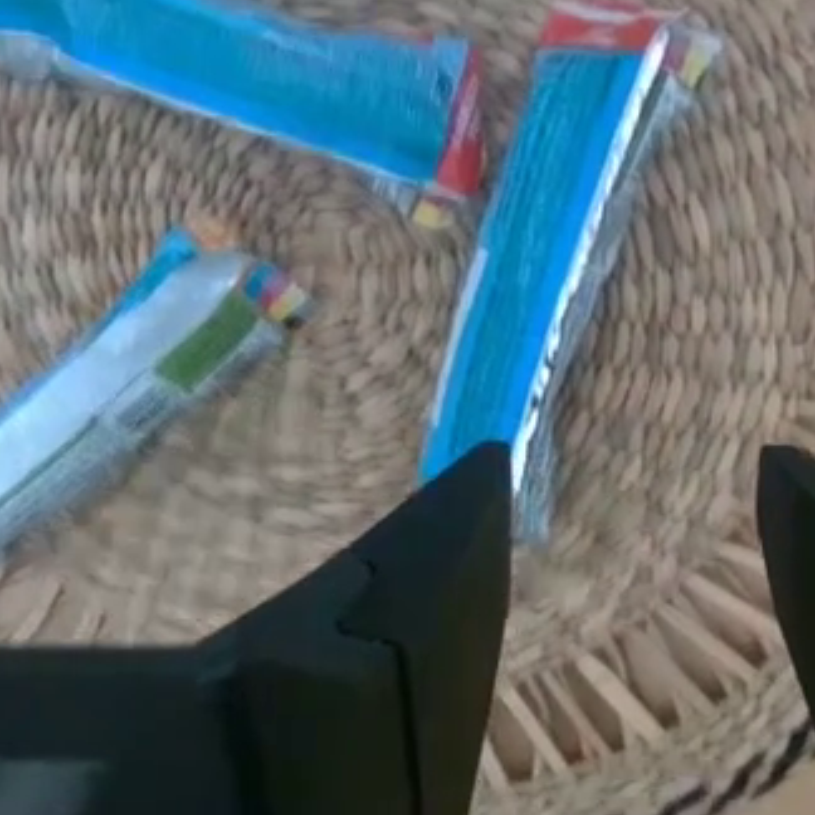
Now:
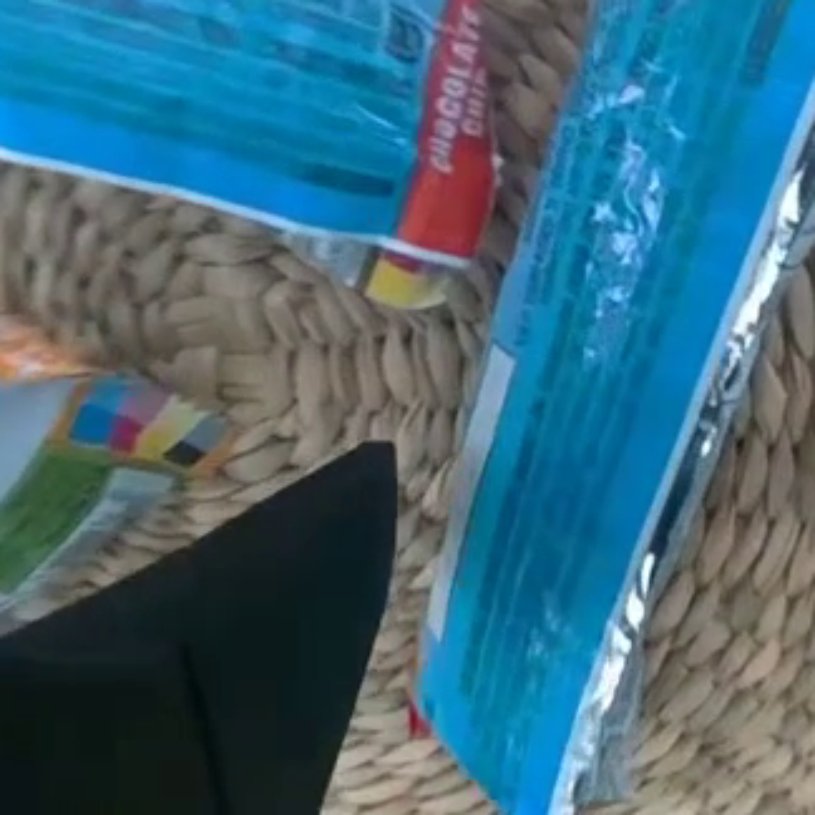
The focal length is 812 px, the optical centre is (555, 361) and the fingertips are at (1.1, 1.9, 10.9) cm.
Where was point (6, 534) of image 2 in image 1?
[200, 346]
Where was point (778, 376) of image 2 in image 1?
[633, 284]
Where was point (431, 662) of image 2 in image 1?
[433, 438]
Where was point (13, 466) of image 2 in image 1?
[212, 303]
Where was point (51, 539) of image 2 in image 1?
[220, 355]
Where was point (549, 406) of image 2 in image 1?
[500, 290]
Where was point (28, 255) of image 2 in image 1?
[214, 205]
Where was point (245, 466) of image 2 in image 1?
[325, 336]
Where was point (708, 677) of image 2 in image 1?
[599, 481]
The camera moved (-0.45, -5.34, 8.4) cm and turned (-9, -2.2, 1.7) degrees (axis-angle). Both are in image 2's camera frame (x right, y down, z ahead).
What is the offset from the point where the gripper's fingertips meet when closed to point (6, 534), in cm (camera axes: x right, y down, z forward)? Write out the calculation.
Match in image 1: (200, 346)
Lens distortion: small
With the camera's turn undone = (200, 346) rotated by (9, 2.2, -1.7) degrees = (230, 228)
Disparity in y = 228 - 534 = -306 px
Pixels from centre = 228 - 361 = -133 px
Depth = (focal length * move down - pixels from centre * move ahead) / disparity = (812 * (-5.34) - (-133) * 8.4) / (-306) = (-4336.08 - (-1117.2)) / (-306) = -3218.88 / (-306) = 10.5 cm
Right of the camera = (x - centre x) * depth / focal length = (6 - 555) * 10.5 / 812 = -7.1 cm
Down from the camera = (y - centre y) * depth / focal length = (534 - 361) * 10.5 / 812 = 2.2 cm
Offset = (right, down, depth) - fingertips = (-7.1, 2.2, 10.5) - (1.1, 1.9, 10.9) = (-8.2, 0.3, -0.4) cm
Between the fingers? no
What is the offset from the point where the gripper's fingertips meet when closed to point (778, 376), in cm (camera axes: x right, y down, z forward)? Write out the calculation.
Match in image 1: (633, 284)
Lens distortion: small
With the camera's turn undone = (633, 284) rotated by (9, 2.2, -1.7) degrees = (663, 149)
Disparity in y = 149 - 376 = -227 px
Pixels from centre = 149 - 361 = -212 px
Depth = (focal length * move down - pixels from centre * move ahead) / disparity = (812 * (-5.34) - (-212) * 8.4) / (-227) = (-4336.08 - (-1780.8)) / (-227) = -2555.28 / (-227) = 11.3 cm
Right of the camera = (x - centre x) * depth / focal length = (778 - 555) * 11.3 / 812 = 3.1 cm
Down from the camera = (y - centre y) * depth / focal length = (376 - 361) * 11.3 / 812 = 0.2 cm
Offset = (right, down, depth) - fingertips = (3.1, 0.2, 11.3) - (1.1, 1.9, 10.9) = (2.0, -1.7, 0.4) cm
Between the fingers? maybe
